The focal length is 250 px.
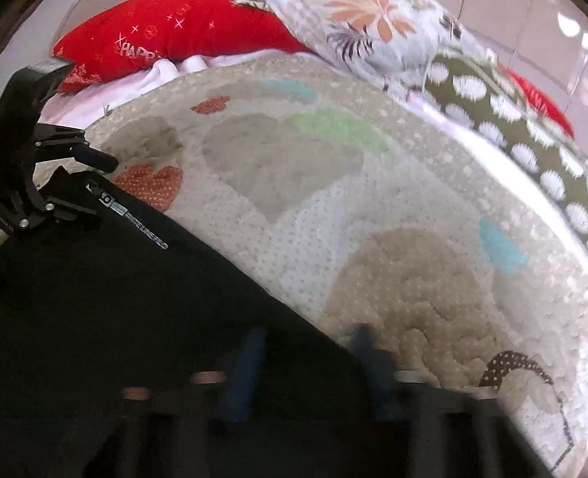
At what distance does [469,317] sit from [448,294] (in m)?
0.018

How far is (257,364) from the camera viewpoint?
8.7 cm

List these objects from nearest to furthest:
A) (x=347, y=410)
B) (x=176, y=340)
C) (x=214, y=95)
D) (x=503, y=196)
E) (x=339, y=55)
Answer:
(x=347, y=410), (x=176, y=340), (x=503, y=196), (x=214, y=95), (x=339, y=55)

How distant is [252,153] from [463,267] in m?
0.163

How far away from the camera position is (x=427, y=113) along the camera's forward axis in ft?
0.882

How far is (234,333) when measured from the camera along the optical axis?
0.109m

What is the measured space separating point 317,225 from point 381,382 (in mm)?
92

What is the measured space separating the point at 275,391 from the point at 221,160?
0.157m

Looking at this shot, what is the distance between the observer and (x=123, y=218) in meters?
0.151

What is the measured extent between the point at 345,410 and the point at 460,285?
0.311 ft

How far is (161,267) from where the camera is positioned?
13.1cm

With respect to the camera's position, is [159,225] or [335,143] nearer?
[159,225]

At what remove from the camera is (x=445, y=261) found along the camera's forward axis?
0.130 metres

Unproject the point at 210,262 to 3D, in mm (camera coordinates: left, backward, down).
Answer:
(45, -132, 12)

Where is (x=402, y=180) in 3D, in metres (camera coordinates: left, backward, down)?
(-0.077, -0.168, -0.043)

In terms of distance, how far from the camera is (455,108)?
0.800 ft

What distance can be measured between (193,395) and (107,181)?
201 millimetres

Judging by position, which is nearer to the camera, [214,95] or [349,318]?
[349,318]

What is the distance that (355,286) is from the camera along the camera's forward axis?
12.3cm

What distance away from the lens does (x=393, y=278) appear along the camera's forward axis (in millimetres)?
125

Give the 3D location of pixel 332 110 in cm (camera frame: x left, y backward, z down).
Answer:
(-3.7, -23.0, -13.0)

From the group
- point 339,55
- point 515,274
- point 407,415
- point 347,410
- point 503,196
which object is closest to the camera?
point 407,415
